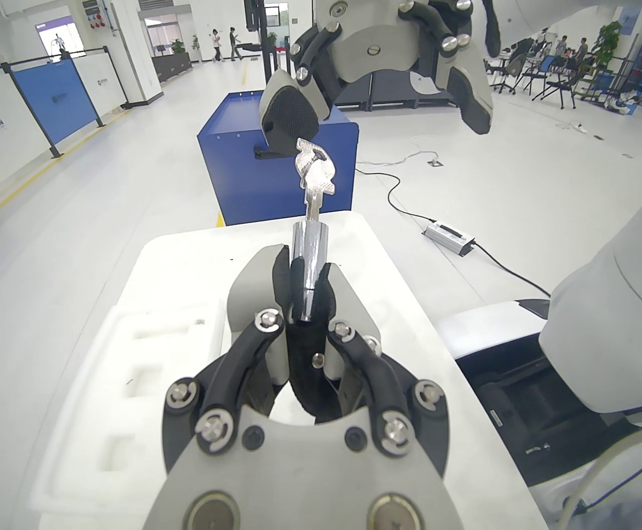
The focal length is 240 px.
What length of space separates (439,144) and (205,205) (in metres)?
2.617

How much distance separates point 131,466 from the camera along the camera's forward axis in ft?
0.861

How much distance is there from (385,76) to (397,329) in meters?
4.386

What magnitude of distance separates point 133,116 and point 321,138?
5687 millimetres

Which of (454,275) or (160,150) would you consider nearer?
(454,275)

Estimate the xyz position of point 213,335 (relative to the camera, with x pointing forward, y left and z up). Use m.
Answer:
(0.395, 0.154, -0.109)

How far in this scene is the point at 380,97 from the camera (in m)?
3.679

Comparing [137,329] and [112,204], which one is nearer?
[137,329]

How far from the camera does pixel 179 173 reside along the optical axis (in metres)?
2.354

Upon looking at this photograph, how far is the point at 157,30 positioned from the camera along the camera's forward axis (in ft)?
16.595

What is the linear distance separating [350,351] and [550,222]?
2360 millimetres

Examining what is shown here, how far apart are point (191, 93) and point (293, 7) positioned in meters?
2.686

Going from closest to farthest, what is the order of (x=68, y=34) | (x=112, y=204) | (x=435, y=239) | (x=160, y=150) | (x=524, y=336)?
(x=524, y=336) < (x=435, y=239) < (x=112, y=204) < (x=160, y=150) < (x=68, y=34)

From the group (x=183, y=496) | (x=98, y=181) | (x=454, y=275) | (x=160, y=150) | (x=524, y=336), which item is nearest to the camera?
(x=183, y=496)

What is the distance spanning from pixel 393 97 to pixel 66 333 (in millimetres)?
4748

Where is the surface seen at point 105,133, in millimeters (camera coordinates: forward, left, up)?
(3648, 3253, 2191)

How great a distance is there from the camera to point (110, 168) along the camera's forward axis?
101.09 inches

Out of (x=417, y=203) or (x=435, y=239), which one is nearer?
(x=435, y=239)

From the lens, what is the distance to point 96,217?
186.0 cm

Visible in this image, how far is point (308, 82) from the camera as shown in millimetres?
162

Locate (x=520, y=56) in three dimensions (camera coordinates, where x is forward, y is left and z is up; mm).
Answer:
(3860, -3881, 3852)

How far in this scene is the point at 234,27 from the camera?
17.172 ft

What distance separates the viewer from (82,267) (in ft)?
4.739
